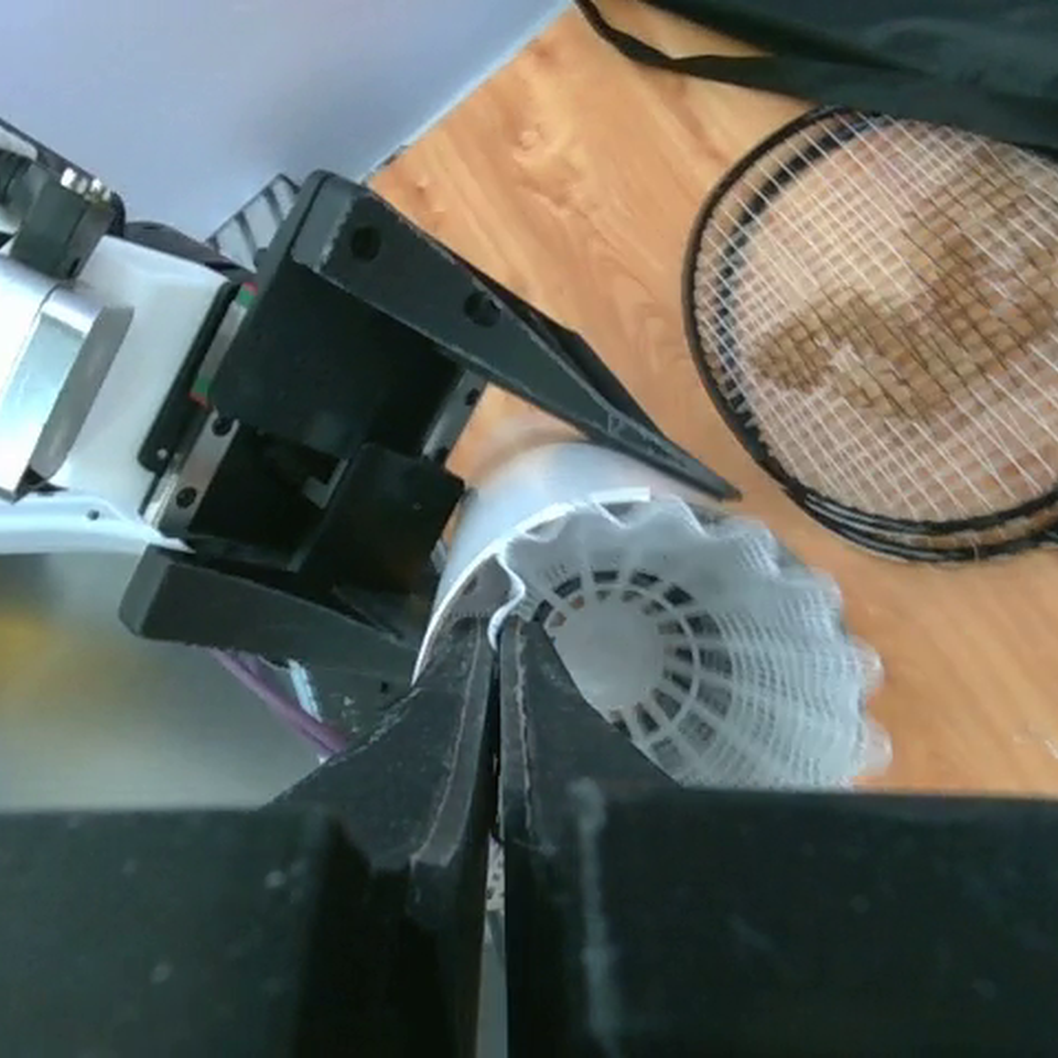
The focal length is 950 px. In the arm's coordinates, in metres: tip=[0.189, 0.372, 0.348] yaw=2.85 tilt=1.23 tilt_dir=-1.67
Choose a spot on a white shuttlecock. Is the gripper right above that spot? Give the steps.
White shuttlecock: pixel (682, 640)
Going straight down, the gripper lands at: (838, 758)
Offset right in the image ≈ 0.026 m (measured in the arm's xy plane; from this camera angle, the point appears left of the landing spot)
Offset up in the image ≈ 0.003 m
Image right, in the arm's axes = (cos(yaw), sin(yaw)) = (cos(2.85), sin(2.85)) = (-0.958, 0.287)
Image up, in the arm's axes = (-sin(yaw), cos(yaw)) = (-0.287, -0.958)
Move = offset right · image right + offset up · image up = 0.026 · (-0.958, 0.287) + 0.003 · (-0.287, -0.958) = (-0.026, 0.005) m
Target = tip + move = (0.189, 0.372) + (-0.026, 0.005) = (0.163, 0.377) m
Distance to move = √((-0.026)² + 0.005²) = 0.026 m
Lined up (within 0.02 m)? 0.026 ≥ 0.02, so no
